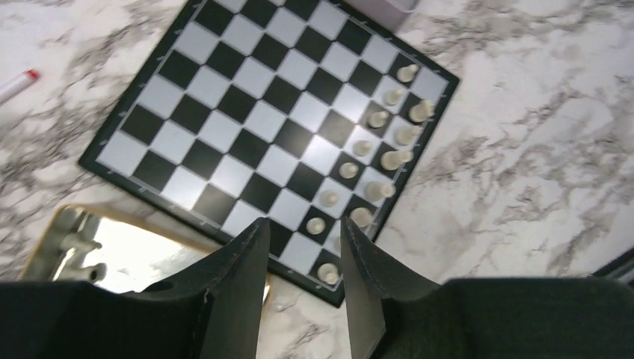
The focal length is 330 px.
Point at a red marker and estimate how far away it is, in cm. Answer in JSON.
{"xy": [25, 78], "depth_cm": 29.6}
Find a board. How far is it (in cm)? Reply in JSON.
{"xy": [234, 126], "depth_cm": 31.4}
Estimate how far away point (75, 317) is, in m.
0.03
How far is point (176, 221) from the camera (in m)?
0.30
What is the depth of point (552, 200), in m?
0.39
